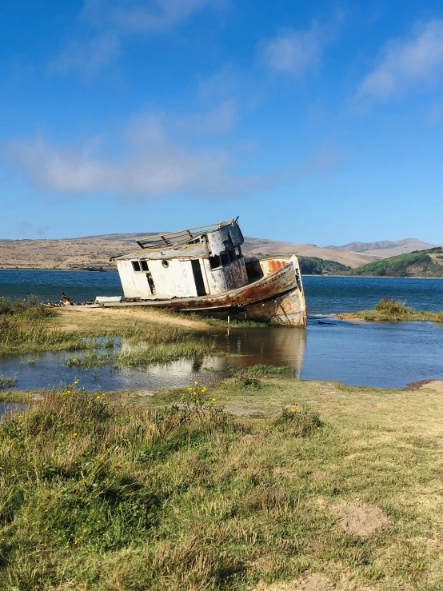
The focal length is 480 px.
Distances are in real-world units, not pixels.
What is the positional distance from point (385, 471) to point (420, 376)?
9.47 metres

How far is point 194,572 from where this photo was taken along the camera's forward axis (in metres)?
3.58

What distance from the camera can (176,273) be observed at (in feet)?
78.4

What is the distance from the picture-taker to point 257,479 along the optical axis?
534cm

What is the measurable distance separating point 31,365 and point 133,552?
10.4 meters

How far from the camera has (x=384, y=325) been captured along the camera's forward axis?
2678 centimetres

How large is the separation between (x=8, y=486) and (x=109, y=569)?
1643mm

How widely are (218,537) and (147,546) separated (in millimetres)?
608

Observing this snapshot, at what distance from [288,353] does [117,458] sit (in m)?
12.1

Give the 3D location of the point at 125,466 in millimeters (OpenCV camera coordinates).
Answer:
(-1077, 1913, 5387)

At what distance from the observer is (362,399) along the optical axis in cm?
1027

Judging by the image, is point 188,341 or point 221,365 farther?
point 188,341

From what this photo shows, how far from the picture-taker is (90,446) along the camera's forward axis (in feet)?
18.5

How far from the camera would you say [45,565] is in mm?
3736

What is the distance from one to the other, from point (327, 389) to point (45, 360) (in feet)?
26.6

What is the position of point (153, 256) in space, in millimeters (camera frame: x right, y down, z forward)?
(-3481, -1995, 24531)

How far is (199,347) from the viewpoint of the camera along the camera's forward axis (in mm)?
16328

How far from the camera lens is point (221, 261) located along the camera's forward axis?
23.7m

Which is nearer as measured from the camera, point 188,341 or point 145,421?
point 145,421

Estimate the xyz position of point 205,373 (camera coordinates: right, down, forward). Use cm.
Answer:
(-45, 216, 1328)

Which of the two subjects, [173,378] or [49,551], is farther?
[173,378]

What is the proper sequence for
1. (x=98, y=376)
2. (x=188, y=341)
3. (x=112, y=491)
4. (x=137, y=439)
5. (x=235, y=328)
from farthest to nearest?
(x=235, y=328) > (x=188, y=341) > (x=98, y=376) > (x=137, y=439) > (x=112, y=491)

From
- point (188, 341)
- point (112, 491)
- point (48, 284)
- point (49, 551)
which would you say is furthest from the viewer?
point (48, 284)
